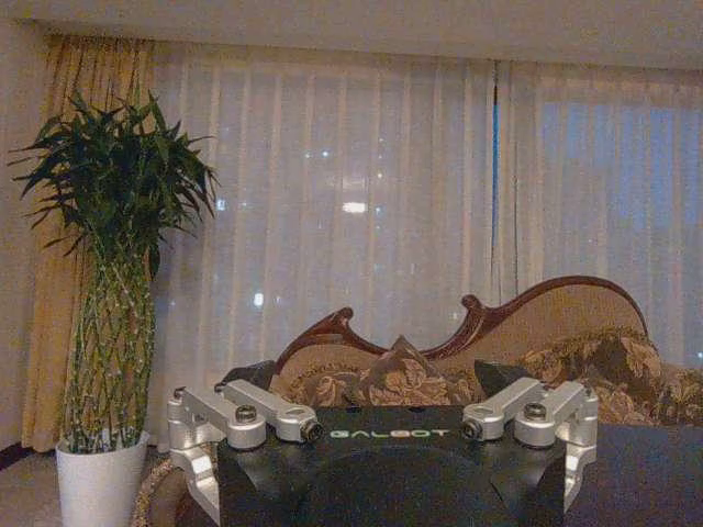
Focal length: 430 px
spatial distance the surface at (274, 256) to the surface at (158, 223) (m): 0.81
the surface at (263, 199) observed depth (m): 2.56
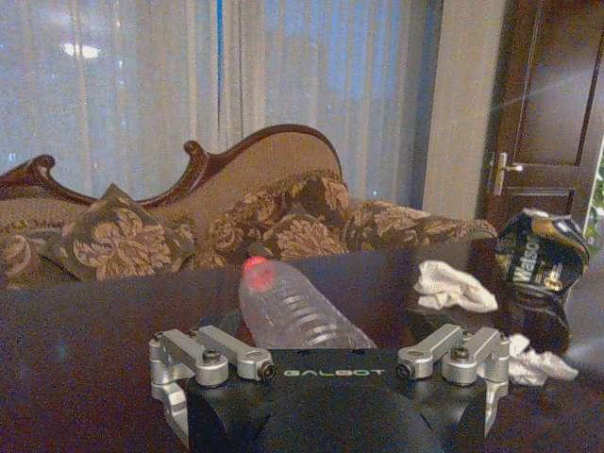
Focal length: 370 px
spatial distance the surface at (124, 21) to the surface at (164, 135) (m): 0.60
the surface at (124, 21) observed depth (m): 1.94
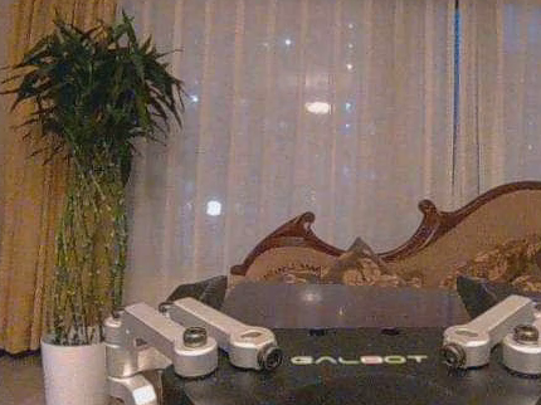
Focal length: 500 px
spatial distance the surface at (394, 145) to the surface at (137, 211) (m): 1.56
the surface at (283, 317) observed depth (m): 0.85
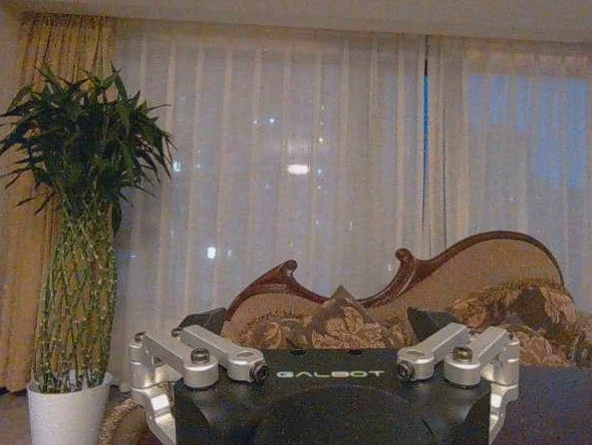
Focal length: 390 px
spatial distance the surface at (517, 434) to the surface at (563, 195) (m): 2.72
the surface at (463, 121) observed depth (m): 2.64
